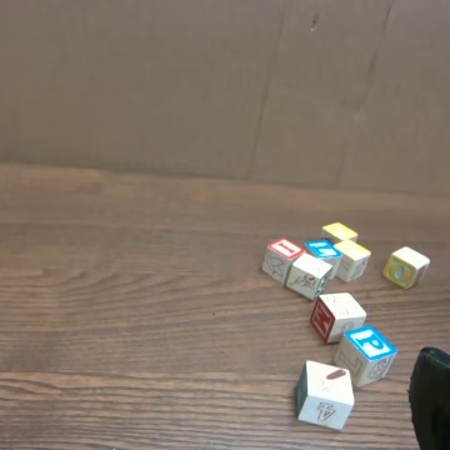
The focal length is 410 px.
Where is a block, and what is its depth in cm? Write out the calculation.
Location: (325, 400)
Edge pixels: (317, 424), (332, 366)
Size in the image = sqrt((332 - 317)^2 + (424 - 366)^2) = 60 px
Real size: about 4.0 cm
Depth = focal length * real size / size in the image = 410 * 4.0 / 60 = 27.3 cm
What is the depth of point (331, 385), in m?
0.270
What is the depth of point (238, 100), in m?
0.576
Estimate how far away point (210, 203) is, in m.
0.549
